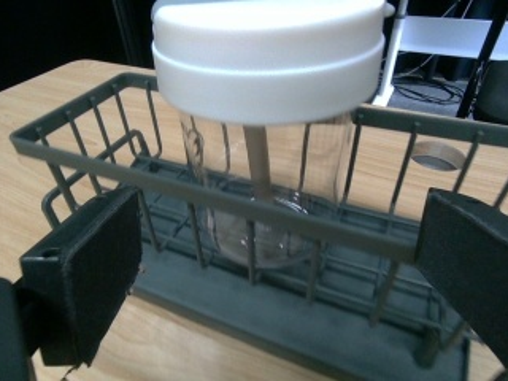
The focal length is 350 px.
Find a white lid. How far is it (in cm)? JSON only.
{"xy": [265, 62], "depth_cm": 9.5}
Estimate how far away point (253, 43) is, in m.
0.09
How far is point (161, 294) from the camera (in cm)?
19.9
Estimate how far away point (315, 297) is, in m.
0.18
